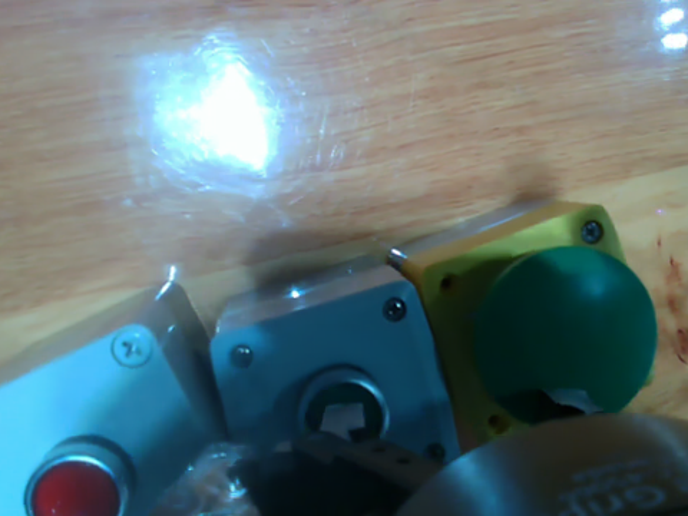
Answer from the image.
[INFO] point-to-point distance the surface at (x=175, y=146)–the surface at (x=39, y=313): 89 mm.
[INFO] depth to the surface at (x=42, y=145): 262 mm.
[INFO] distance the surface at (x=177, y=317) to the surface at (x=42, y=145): 94 mm.
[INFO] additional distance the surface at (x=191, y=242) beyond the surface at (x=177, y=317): 38 mm.
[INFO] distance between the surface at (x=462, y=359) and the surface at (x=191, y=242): 124 mm.
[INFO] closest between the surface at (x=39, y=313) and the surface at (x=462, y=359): The surface at (x=462, y=359).
